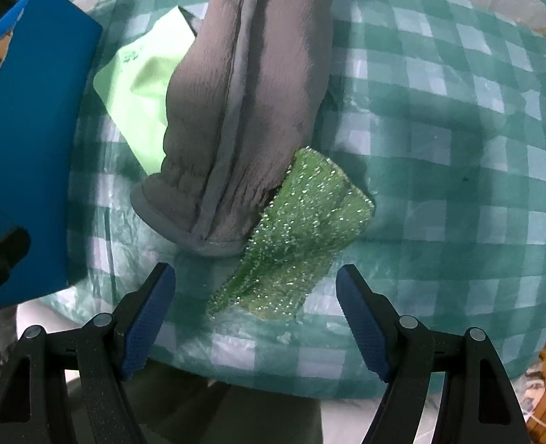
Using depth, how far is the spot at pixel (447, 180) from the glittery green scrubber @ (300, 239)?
About 12.5 centimeters.
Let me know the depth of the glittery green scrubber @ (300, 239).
About 14.1 centimeters.
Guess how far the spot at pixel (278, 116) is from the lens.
About 12.1 centimeters.
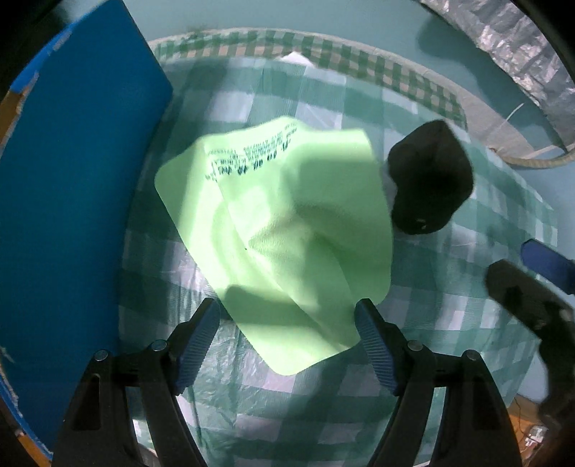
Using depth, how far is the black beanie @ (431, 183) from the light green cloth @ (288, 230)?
About 8.0 centimeters.
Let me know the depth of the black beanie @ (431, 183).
About 9.4 centimeters.
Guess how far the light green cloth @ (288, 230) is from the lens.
About 10.5 centimeters.
